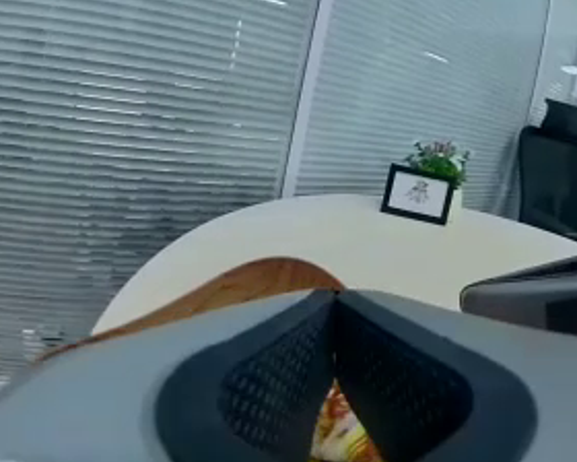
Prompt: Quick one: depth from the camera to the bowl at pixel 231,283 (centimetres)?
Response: Roughly 25.7 cm.

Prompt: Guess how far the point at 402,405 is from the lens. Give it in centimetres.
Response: It's 8.3 cm away.

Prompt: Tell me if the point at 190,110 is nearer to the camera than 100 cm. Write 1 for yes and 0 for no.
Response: 1

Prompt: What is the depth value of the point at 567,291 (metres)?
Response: Maybe 0.114 m.

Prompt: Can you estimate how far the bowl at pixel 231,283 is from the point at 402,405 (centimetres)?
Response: Somewhere around 19.0 cm.

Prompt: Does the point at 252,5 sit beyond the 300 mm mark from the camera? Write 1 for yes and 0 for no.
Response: 1

